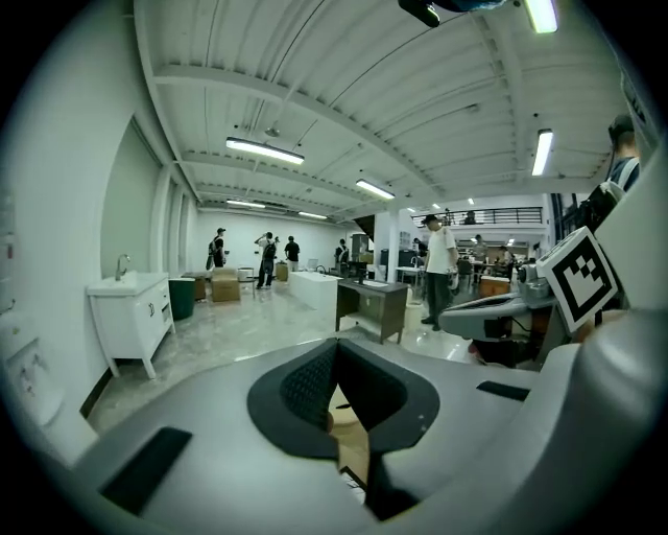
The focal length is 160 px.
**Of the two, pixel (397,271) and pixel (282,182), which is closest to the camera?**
pixel (282,182)

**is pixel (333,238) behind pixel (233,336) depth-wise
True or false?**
true

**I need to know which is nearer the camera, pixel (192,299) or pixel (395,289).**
pixel (395,289)

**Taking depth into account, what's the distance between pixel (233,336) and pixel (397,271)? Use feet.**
15

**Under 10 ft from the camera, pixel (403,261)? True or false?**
false

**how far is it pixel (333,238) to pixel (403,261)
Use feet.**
9

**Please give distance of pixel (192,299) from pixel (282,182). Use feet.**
11

